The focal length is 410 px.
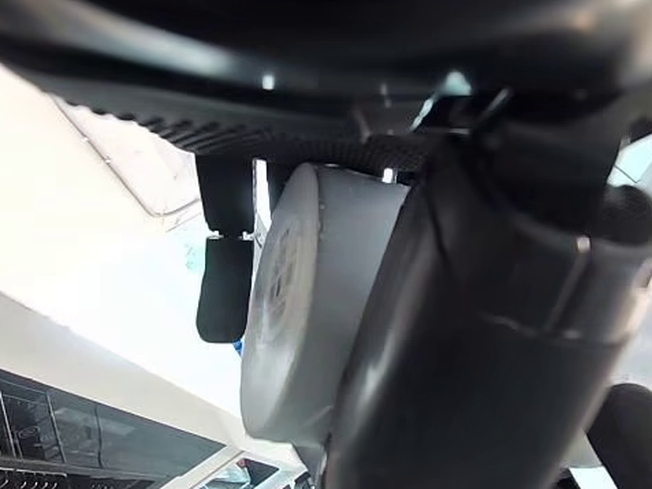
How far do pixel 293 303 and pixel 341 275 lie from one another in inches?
0.51

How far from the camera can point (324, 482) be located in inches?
3.01

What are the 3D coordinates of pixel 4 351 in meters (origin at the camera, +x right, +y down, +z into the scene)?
(-0.159, 0.054, 0.218)

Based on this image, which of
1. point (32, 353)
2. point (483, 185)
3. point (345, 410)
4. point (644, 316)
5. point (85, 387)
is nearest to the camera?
point (483, 185)

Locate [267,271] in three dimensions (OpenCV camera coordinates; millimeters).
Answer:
(-15, 7, 112)

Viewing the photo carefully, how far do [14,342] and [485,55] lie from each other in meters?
0.26

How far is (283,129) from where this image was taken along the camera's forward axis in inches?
2.37

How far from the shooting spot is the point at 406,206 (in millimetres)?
62

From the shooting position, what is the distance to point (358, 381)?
6.6 cm

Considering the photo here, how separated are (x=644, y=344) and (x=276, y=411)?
0.10m

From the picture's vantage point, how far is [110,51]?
5.3cm

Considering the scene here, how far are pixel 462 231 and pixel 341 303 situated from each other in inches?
1.33

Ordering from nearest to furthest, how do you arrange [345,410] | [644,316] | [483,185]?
1. [483,185]
2. [345,410]
3. [644,316]

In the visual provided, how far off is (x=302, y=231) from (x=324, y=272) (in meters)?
0.01

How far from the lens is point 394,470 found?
6.4 cm

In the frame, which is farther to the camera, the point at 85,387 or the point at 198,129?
the point at 85,387

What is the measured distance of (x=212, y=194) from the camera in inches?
5.48

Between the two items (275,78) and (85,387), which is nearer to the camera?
(275,78)

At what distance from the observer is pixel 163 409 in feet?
1.26

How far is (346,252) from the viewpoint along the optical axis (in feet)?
0.26

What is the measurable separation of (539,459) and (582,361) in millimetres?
18

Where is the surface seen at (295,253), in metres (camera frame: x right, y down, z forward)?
(-0.006, 0.002, 0.091)
